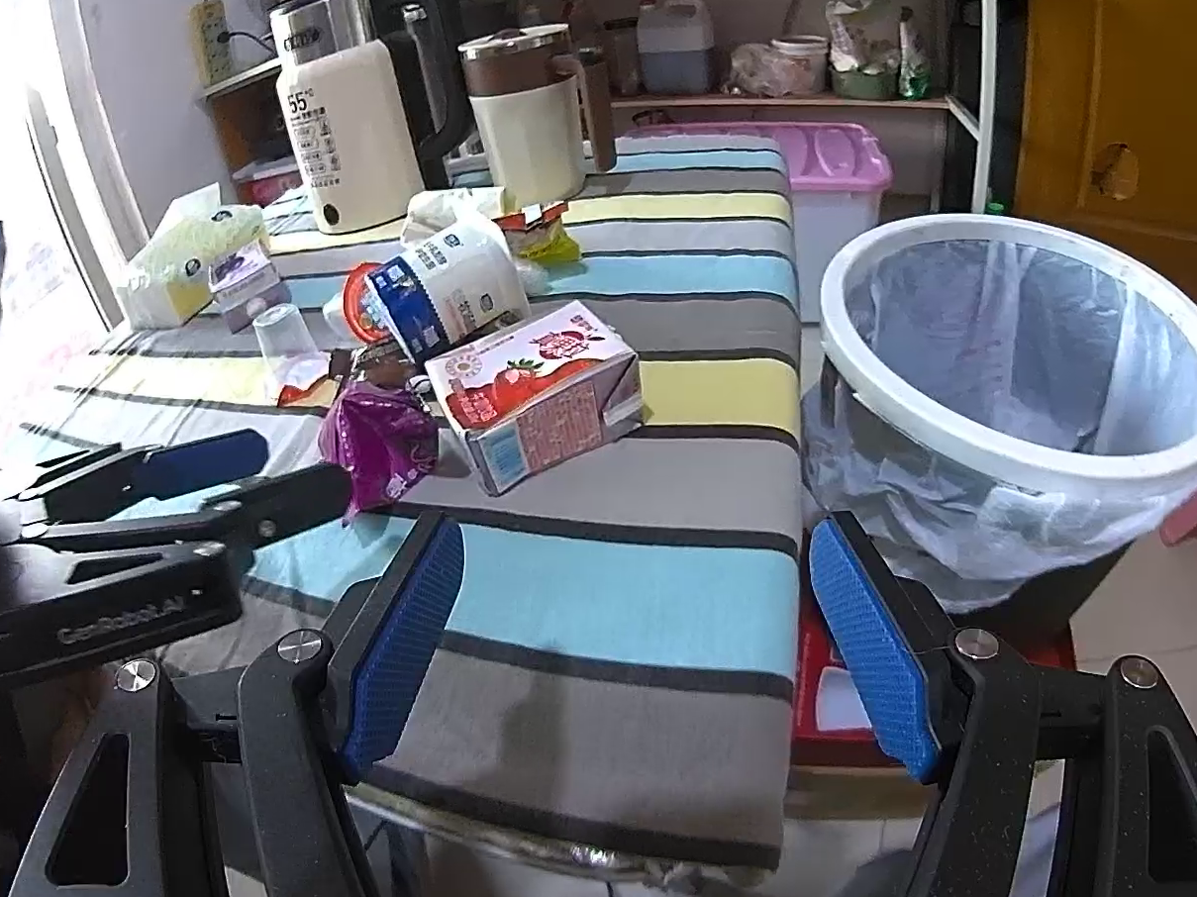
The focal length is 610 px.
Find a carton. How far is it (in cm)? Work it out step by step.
Position in the image: (538, 397)
Edges: (457, 431), (630, 347)
Apparent size = sqrt((630 - 457)^2 + (431 - 347)^2) = 192 px
Real size: about 7.0 cm
Distance from the camera = focal length * real size / apparent size = 610 * 7.0 / 192 = 22.2 cm
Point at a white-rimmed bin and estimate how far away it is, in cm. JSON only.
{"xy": [1023, 367], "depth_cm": 37.6}
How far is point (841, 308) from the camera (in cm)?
28.5
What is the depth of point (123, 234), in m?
1.072
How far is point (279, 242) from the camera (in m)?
0.515
